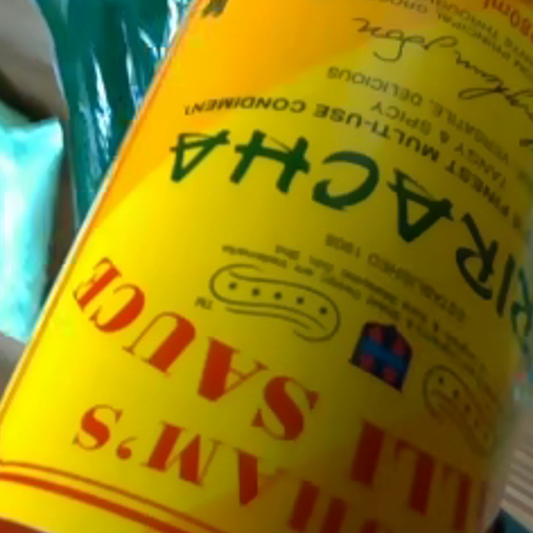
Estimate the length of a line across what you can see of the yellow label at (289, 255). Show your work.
True size ~ 4.8 cm
Endpoints: (106, 182), (531, 353)
Apparent size = sqrt((531 - 106)**2 + (353 - 182)**2) = 458 px
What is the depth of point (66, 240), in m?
0.317
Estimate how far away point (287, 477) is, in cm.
5.9
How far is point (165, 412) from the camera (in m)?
0.061
